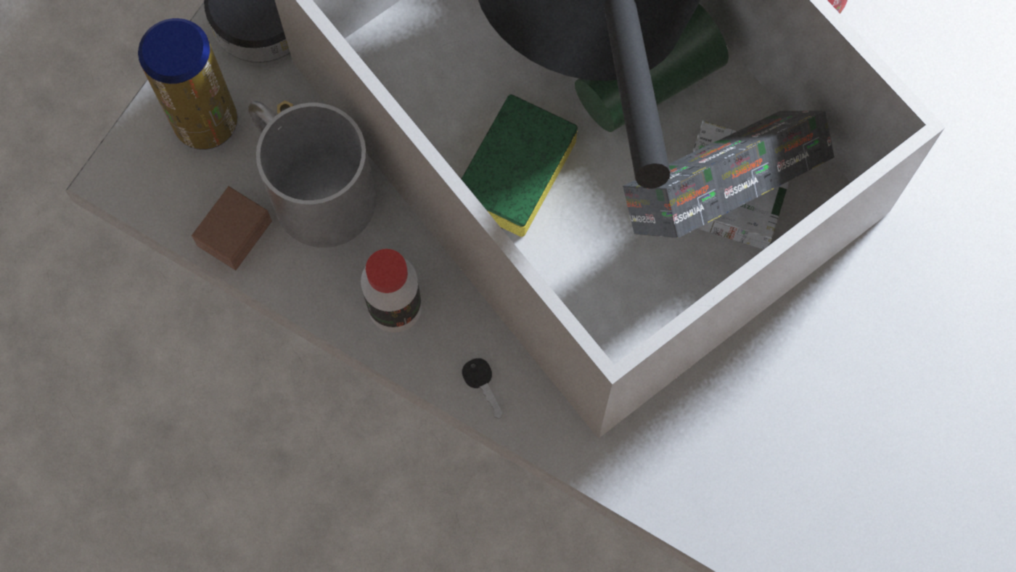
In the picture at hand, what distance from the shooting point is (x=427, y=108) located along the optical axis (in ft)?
4.26

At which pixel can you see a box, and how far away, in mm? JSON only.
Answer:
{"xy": [730, 173], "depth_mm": 1152}

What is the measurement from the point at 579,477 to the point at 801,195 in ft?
0.95

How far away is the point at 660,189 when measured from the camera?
111.9cm

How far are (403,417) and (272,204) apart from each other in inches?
31.94

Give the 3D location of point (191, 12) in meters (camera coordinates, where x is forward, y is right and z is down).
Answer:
(2.181, -0.434, -0.374)

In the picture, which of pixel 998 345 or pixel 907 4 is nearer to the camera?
pixel 998 345

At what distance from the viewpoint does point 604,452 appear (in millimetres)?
1215

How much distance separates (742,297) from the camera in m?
1.13

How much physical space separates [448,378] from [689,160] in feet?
0.82

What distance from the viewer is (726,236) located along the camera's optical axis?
4.136 feet

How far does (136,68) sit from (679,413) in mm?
1193

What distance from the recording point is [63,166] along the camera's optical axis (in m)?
2.11

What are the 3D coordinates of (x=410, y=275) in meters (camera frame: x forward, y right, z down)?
(1.177, -0.072, -0.008)

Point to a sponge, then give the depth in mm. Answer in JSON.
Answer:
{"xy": [519, 162], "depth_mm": 1251}

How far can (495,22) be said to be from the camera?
3.827 feet

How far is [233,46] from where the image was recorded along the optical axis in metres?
1.29

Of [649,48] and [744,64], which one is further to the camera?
[744,64]

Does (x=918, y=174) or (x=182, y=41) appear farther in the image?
(x=918, y=174)
